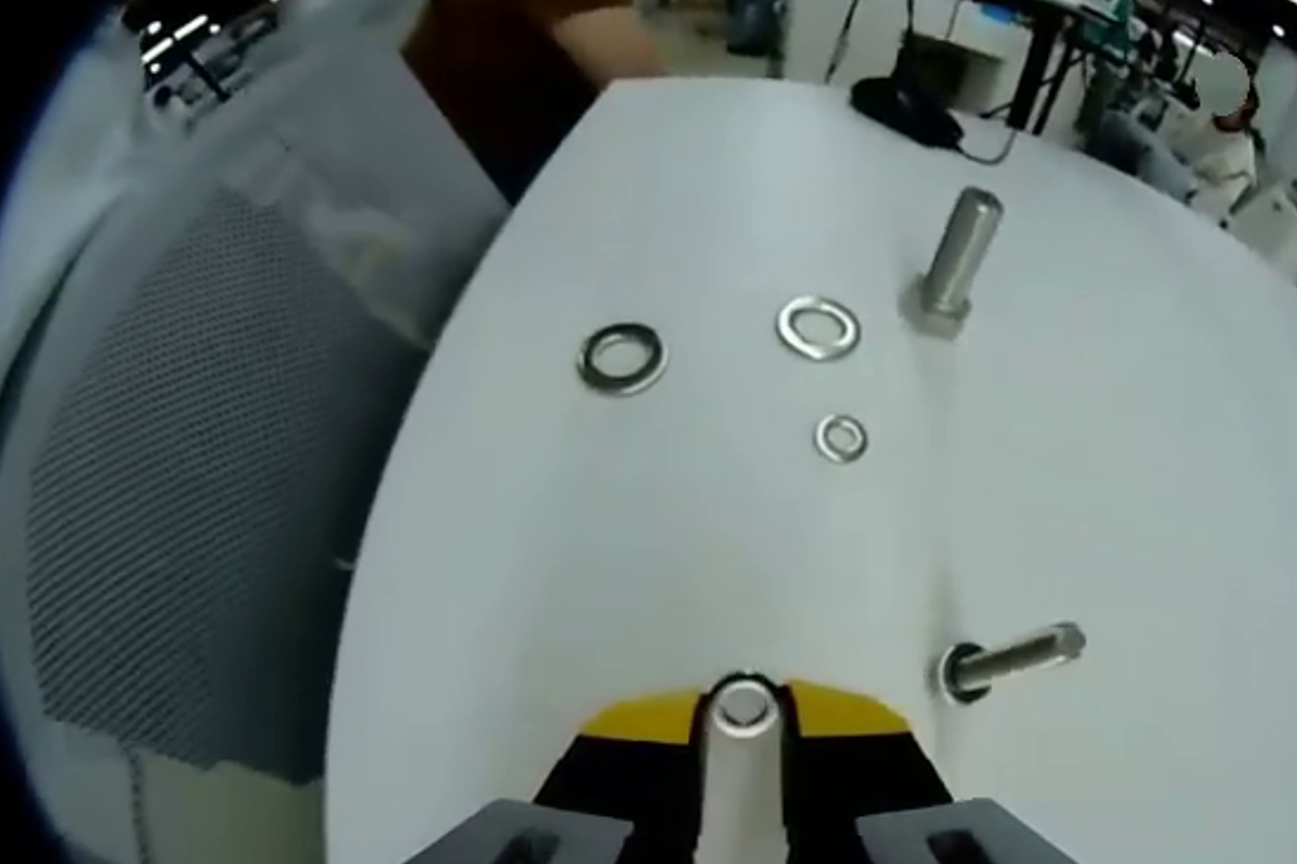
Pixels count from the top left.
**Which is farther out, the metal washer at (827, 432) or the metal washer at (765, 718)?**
The metal washer at (827, 432).

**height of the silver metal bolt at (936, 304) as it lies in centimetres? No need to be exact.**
7 cm.

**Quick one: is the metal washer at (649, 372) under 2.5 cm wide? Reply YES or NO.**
NO.

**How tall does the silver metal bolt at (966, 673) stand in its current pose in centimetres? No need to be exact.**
6 cm.

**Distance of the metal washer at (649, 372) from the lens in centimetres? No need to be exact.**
19 cm.

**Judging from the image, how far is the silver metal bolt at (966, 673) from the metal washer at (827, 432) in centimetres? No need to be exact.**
10 cm.

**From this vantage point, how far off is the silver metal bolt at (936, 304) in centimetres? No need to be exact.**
20 cm.

